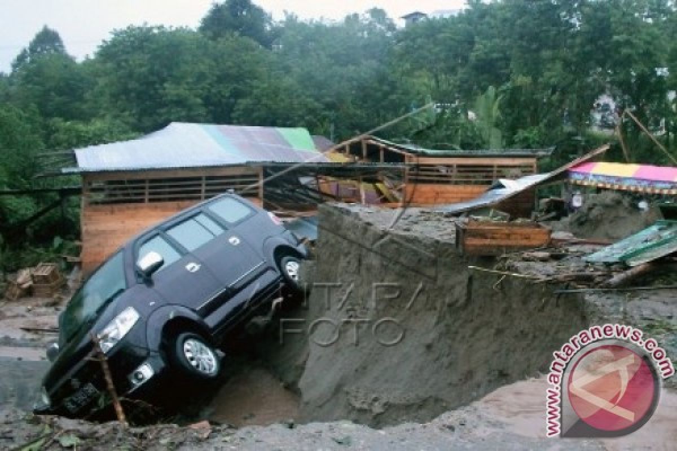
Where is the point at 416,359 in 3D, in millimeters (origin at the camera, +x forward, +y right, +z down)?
(6594, 732, 1269)

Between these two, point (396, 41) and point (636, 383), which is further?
point (396, 41)

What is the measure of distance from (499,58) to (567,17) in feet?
15.0

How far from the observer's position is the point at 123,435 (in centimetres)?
454

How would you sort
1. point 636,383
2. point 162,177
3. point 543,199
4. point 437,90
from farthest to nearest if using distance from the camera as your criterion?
point 437,90, point 543,199, point 162,177, point 636,383

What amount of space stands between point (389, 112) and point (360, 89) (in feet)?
5.00

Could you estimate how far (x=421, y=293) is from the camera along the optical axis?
6.99 m

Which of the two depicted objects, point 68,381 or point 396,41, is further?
point 396,41

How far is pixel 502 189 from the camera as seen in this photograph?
10.4m

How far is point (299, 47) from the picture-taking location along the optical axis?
35156mm

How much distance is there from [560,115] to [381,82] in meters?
7.30

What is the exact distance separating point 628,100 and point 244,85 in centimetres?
1515

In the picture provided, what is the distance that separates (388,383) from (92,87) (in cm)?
2962

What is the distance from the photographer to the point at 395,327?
7152 mm

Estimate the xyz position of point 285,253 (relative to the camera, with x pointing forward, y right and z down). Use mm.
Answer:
(8867, -676, 361)

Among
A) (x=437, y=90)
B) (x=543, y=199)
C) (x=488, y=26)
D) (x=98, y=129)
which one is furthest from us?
(x=488, y=26)

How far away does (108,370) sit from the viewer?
21.9 feet

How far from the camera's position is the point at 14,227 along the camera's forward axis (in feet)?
57.9

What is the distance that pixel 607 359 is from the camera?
185 inches

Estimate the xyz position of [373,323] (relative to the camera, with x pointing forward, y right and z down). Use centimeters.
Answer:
(740, 37, 104)

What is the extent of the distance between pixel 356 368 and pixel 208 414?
1835mm

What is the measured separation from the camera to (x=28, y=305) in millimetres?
14711

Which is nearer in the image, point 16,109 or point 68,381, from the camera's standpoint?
point 68,381
